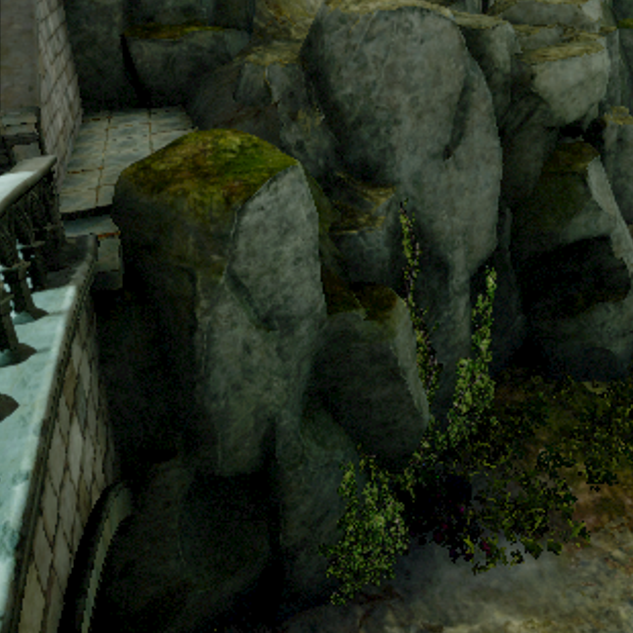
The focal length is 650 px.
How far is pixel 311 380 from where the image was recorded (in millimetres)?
9627

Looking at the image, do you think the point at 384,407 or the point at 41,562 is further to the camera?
the point at 384,407

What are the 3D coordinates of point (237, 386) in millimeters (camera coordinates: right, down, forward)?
(-967, 785, 8225)

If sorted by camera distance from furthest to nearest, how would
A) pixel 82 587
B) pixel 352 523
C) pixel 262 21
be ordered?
pixel 262 21 → pixel 352 523 → pixel 82 587

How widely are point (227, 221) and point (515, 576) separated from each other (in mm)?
7533

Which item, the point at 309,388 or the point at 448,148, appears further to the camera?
the point at 448,148

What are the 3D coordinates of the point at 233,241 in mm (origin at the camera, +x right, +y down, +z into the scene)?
(-985, -927, 7682)

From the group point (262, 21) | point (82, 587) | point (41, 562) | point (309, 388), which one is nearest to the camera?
point (41, 562)

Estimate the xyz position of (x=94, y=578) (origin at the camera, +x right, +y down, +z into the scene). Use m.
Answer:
(-1.75, 1.99, 5.55)

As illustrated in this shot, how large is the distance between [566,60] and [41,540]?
11309 millimetres

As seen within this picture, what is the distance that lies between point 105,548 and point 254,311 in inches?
125

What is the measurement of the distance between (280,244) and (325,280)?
1689 mm

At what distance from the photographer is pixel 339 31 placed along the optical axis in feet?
32.7

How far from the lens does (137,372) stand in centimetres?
797

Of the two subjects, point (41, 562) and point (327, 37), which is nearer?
point (41, 562)

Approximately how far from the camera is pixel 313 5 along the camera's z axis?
15453 millimetres

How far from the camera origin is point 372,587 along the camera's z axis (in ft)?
36.6

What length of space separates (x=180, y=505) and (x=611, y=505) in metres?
7.68

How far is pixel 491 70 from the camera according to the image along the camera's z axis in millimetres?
11140

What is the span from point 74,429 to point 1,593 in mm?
2614

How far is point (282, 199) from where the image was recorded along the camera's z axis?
26.5 ft

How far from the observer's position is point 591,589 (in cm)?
1103

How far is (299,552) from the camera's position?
10072mm
